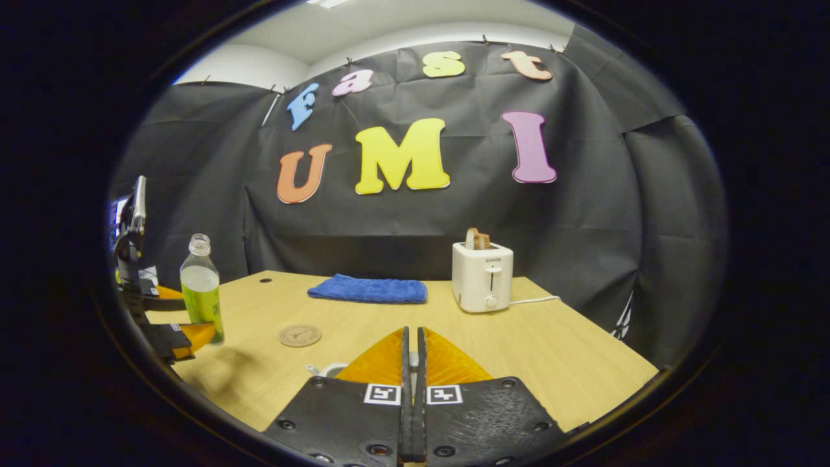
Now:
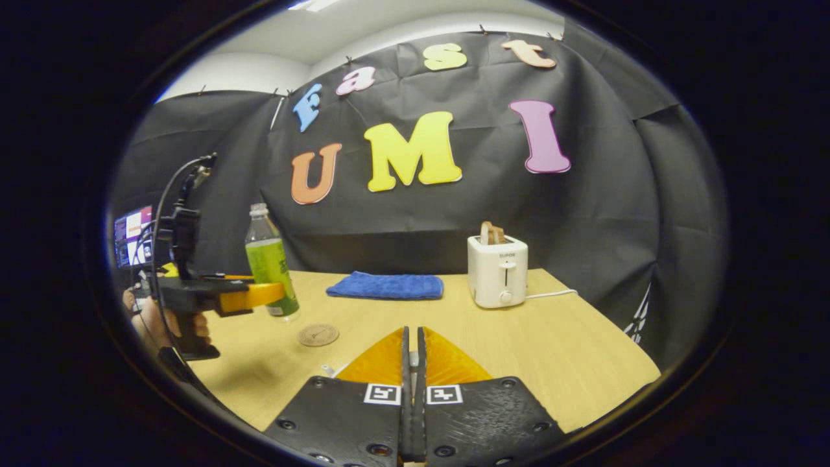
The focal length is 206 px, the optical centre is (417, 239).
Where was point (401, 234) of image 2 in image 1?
[385, 238]
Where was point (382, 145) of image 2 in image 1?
[373, 148]
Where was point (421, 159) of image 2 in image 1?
[411, 164]
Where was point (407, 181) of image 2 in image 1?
[395, 186]
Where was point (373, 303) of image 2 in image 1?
[356, 305]
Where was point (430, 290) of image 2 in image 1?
[414, 294]
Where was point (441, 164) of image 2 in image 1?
[430, 170]
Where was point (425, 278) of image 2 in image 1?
[408, 283]
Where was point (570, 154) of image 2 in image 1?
[557, 165]
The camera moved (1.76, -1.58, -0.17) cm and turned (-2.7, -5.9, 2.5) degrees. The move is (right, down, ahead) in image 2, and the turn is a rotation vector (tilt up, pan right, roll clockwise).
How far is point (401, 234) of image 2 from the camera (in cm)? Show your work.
In image 1: (385, 238)
Lens distortion: small
Corrected for the turn = (385, 238) rotated by (2.7, 5.9, -2.5) degrees = (406, 229)
Shift in x = 406 - 401 = 5 px, too small to triangulate
Estimated depth: about 72.5 cm
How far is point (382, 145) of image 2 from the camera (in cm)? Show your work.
In image 1: (373, 148)
Lens distortion: too large to triangulate
Estimated depth: about 71.0 cm
